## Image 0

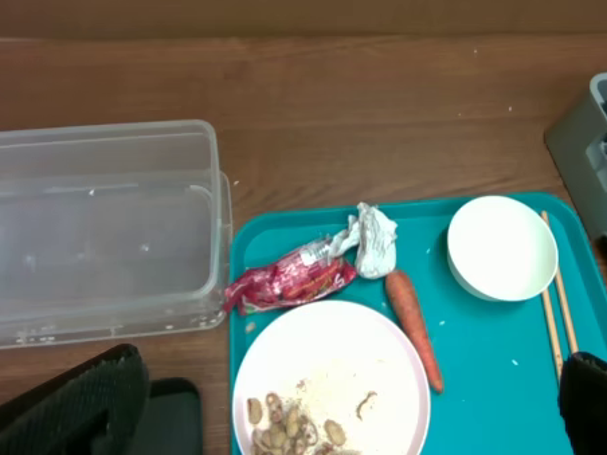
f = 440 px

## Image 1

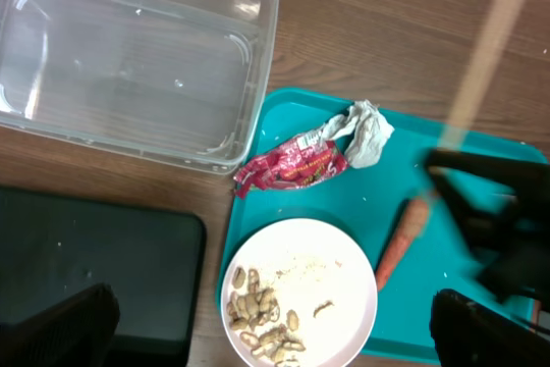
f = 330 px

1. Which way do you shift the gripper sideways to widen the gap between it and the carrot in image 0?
left
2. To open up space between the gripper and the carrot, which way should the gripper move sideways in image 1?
left
